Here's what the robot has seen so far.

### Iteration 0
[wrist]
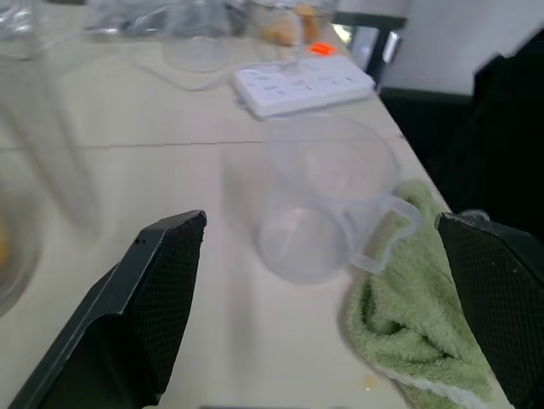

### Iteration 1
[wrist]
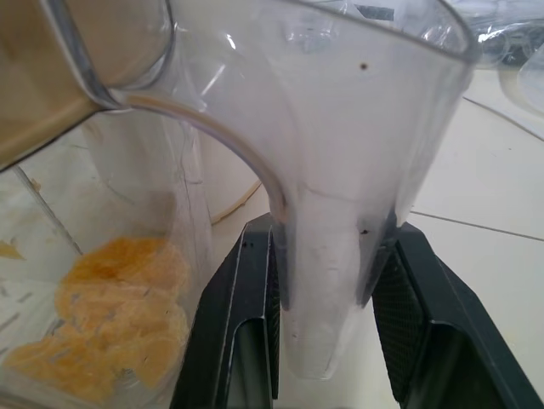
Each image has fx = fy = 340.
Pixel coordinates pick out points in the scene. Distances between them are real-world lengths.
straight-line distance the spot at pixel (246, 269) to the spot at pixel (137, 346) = 0.085 m
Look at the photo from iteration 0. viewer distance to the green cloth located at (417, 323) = 0.231 m
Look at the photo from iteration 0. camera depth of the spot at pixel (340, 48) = 0.621 m
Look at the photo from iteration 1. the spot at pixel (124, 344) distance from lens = 0.125 m
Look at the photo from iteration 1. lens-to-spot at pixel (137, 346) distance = 0.126 m
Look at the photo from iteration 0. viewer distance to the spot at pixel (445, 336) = 0.227 m
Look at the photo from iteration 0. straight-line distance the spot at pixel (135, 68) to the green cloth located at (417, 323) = 0.468 m
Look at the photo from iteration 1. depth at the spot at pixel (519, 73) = 0.350 m
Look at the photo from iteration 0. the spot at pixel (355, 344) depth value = 0.235 m
